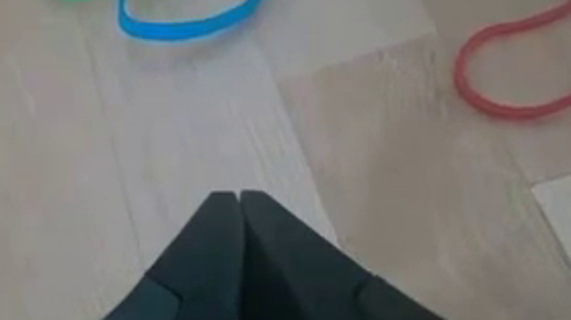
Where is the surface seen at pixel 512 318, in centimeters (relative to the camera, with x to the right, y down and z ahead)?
(4.9, 3.5, 15.9)

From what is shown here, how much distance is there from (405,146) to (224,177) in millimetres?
46

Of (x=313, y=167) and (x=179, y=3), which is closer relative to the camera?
(x=313, y=167)

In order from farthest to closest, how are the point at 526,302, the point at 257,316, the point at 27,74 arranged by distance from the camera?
1. the point at 27,74
2. the point at 526,302
3. the point at 257,316

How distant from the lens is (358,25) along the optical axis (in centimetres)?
19.2

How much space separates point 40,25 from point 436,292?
0.427 ft

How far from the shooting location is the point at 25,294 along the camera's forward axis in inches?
6.12

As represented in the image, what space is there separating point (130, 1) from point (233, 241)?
12.6cm

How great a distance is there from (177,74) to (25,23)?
0.167 feet

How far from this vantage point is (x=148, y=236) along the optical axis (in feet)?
0.535

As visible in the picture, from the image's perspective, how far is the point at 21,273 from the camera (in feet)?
0.517

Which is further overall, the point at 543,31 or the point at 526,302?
the point at 543,31

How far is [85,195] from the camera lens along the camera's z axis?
0.548 ft

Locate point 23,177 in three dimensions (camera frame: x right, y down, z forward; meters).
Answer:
(-0.069, 0.005, 0.168)

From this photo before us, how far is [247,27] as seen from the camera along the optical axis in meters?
0.191

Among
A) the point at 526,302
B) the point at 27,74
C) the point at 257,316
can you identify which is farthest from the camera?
the point at 27,74

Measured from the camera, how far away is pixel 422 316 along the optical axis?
7.1 centimetres

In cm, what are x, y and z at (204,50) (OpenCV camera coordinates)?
(-2.3, -3.1, 18.7)

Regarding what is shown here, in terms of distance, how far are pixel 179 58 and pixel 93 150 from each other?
0.118 ft

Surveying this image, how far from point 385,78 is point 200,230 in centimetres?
10.7

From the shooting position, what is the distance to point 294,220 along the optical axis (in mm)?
97

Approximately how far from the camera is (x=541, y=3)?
19.7 cm
